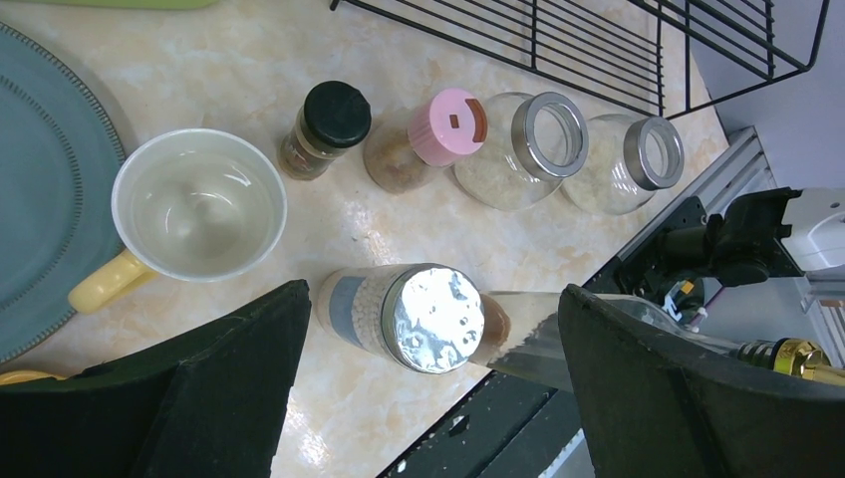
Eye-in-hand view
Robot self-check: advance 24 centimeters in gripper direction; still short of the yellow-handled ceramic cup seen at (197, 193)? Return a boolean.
false
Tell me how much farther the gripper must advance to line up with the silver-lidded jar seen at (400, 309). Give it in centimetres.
3.0 centimeters
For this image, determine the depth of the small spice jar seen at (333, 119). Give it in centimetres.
25.3 centimeters
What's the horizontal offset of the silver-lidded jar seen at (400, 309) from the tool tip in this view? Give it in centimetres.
left 1.5 centimeters
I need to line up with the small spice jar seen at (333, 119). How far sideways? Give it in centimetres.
left 5.7 centimeters
